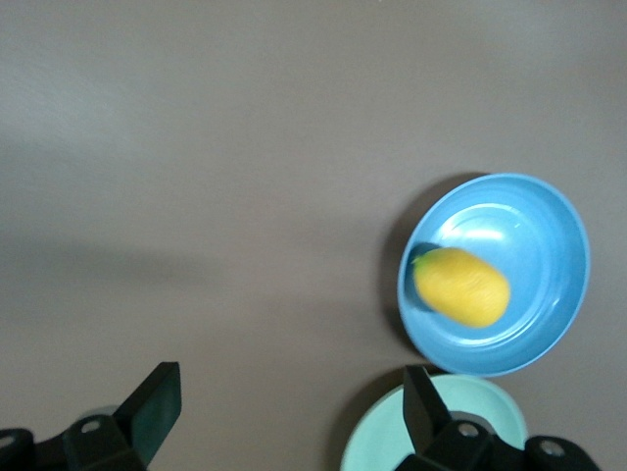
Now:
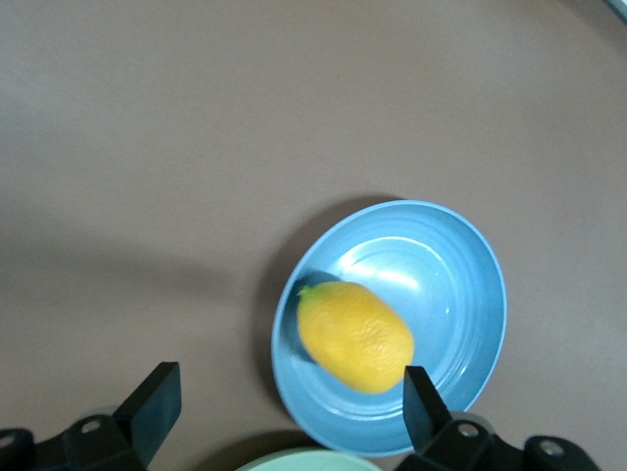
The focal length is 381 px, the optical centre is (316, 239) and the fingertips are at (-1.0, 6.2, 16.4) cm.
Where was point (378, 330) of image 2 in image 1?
[479, 280]
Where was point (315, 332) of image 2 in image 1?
[431, 288]
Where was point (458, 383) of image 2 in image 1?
[552, 313]
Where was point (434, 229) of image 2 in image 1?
[515, 192]
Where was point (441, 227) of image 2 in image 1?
[520, 190]
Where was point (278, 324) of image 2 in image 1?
[401, 286]
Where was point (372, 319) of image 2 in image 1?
[474, 272]
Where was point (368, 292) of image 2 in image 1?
[466, 253]
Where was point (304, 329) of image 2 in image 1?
[421, 287]
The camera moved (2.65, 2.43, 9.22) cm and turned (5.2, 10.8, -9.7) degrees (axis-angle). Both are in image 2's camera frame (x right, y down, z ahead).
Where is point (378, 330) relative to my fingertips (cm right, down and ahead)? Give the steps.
In image 1: (479, 280)
Lens distortion: small, but the parallax is too slight for a reliable depth
Depth by eye ≈ 23.3 cm
Right of the camera = (x - centre x) × depth / focal length = (378 - 316) × 23.3 / 381 = 3.8 cm
Down from the camera = (y - centre y) × depth / focal length = (330 - 239) × 23.3 / 381 = 5.6 cm
Offset = (right, down, depth) - fingertips = (3.8, 5.6, 23.3) - (-1.0, 6.2, 16.4) = (4.8, -0.6, 6.9) cm
Between the fingers? no
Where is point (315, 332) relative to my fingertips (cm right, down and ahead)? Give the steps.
In image 1: (431, 288)
Lens distortion: small
Corrected for the turn = (431, 288) rotated by (-5.2, -10.8, 9.7) degrees = (345, 334)
Parallax in x = 345 - 315 = 30 px
Pixels from centre = 345 - 316 = 29 px
Depth = (focal length × move right - pixels from centre × move ahead) / parallax = (381 × 2.65 - 29 × 9.22) / 30 = (1009.65 - 267.38) / 30 = 742.27 / 30 = 24.7 cm
Right of the camera = (x - centre x) × depth / focal length = (315 - 316) × 24.7 / 381 = -0.1 cm
Down from the camera = (y - centre y) × depth / focal length = (332 - 239) × 24.7 / 381 = 6.0 cm
Offset = (right, down, depth) - fingertips = (-0.1, 6.0, 24.7) - (-1.0, 6.2, 16.4) = (0.9, -0.2, 8.3) cm
Between the fingers? no
